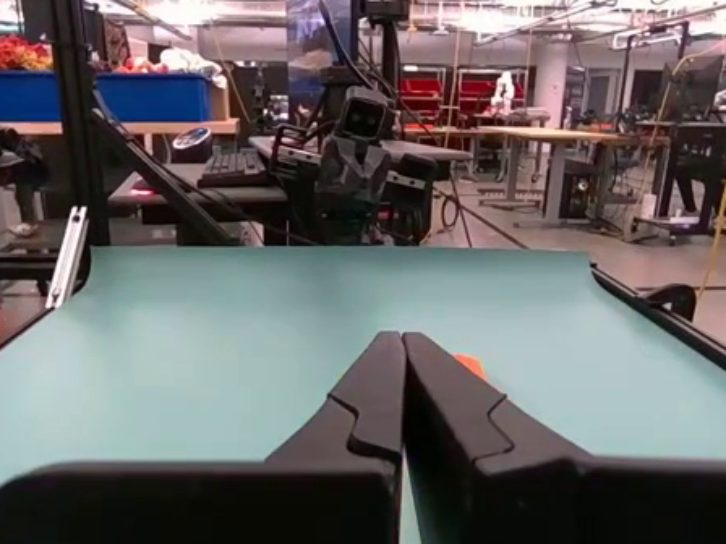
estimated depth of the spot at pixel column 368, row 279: 69 cm
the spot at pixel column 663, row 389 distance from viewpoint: 46 cm
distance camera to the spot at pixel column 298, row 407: 41 cm
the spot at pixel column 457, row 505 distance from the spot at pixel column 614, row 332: 57 cm
